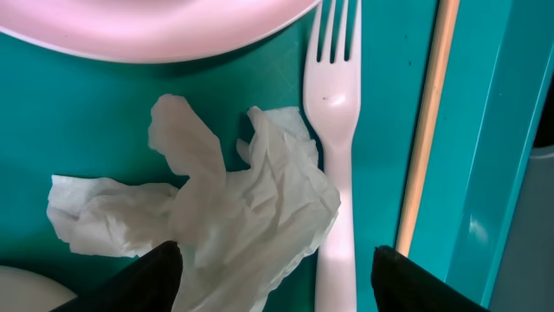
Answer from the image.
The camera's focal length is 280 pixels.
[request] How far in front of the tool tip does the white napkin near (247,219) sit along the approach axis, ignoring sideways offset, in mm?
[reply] Estimated 10 millimetres.
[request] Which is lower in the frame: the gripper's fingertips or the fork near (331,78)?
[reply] In the frame, the gripper's fingertips appear lower than the fork near (331,78).
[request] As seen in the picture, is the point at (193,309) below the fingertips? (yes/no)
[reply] Yes.
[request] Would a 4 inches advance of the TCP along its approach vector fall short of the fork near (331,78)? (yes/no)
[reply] No.
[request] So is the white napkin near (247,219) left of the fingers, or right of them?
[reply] For the white napkin near (247,219), it's left.
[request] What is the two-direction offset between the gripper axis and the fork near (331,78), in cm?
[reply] It's 2.3 centimetres right and 5.0 centimetres up.
